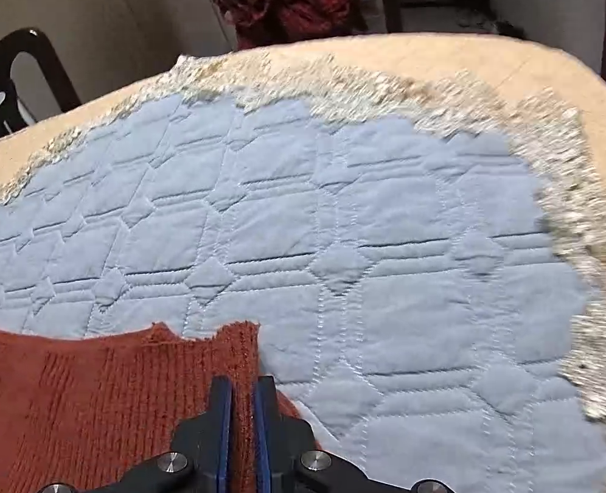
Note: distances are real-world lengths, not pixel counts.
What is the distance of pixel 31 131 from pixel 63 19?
1.910 feet

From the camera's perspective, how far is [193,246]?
0.578 ft

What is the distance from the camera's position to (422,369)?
0.388ft

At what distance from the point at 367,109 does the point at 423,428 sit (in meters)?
0.188

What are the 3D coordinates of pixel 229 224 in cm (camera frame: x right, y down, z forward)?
(-3.6, -1.1, 18.1)

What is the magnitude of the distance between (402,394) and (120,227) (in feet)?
0.585

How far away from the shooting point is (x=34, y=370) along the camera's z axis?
136 millimetres

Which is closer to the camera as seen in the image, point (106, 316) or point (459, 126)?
point (106, 316)

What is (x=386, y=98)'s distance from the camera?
23.0cm

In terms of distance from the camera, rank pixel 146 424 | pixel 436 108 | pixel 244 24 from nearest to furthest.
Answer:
pixel 146 424 < pixel 436 108 < pixel 244 24

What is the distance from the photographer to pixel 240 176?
0.204 m

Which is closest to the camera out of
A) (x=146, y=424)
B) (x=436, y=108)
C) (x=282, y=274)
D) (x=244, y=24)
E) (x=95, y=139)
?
(x=146, y=424)

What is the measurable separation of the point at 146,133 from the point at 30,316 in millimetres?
169

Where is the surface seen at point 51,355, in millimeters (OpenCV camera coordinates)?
(-121, 51, 141)

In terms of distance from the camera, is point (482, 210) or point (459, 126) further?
point (459, 126)

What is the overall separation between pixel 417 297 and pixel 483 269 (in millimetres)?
32

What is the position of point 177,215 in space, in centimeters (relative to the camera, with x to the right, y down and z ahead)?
(-6.8, -1.8, 19.4)

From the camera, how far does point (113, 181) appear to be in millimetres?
236

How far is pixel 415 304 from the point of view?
0.441 feet

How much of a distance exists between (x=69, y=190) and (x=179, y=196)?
120 millimetres

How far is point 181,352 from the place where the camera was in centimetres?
13.0

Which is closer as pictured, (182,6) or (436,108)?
(436,108)

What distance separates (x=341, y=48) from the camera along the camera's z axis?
30.1cm
